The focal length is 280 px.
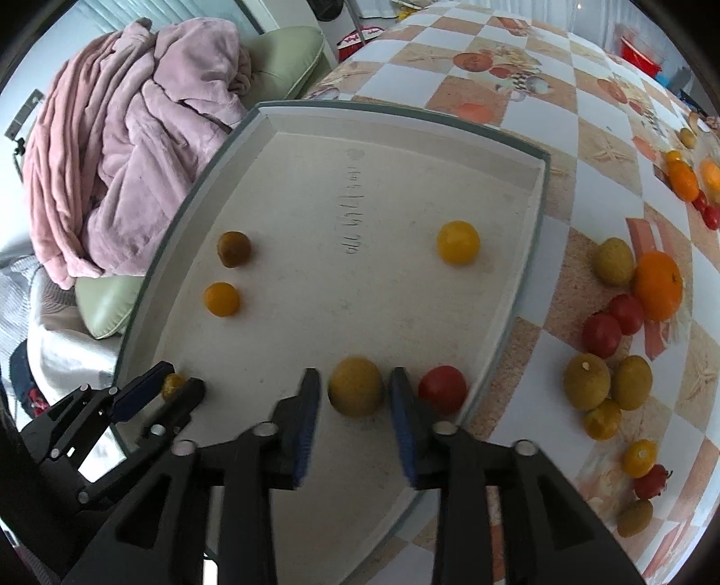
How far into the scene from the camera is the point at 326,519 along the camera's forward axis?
0.119m

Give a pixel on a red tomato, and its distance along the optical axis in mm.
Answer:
(442, 389), 108 mm

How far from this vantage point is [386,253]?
143 mm

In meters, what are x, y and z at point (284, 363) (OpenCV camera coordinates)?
(-0.037, 0.030, 0.145)

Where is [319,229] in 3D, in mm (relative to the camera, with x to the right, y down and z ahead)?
(-20, -46, 158)

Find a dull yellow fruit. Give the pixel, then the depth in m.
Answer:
[356, 386], 0.110 m

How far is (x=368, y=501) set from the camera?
11.6 centimetres

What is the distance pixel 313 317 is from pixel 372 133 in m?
0.125

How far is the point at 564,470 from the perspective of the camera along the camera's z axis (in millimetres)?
92

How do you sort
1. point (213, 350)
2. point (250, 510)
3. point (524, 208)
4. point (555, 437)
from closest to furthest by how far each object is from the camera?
point (250, 510) < point (555, 437) < point (524, 208) < point (213, 350)

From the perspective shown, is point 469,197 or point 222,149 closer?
point 469,197

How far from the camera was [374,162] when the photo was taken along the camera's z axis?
6.28 inches

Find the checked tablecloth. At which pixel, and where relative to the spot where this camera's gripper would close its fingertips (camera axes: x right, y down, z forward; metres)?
(495, 90), offset (0.121, -0.222, 0.029)

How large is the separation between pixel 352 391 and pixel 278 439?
0.141 feet

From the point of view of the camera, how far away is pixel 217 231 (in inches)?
7.30

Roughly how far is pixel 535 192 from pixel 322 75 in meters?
0.739

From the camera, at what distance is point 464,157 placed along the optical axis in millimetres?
137

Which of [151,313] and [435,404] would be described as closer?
[435,404]

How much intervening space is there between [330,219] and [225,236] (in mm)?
66

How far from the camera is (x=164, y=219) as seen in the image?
0.399m
